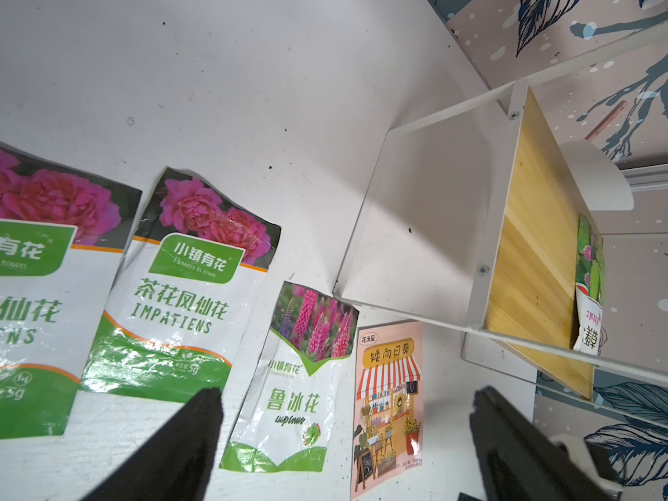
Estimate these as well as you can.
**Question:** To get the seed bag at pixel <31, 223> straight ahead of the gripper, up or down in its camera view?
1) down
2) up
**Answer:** 2

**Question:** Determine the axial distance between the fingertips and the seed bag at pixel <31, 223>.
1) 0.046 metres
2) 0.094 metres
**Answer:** 2

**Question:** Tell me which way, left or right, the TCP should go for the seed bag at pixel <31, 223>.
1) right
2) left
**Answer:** 2

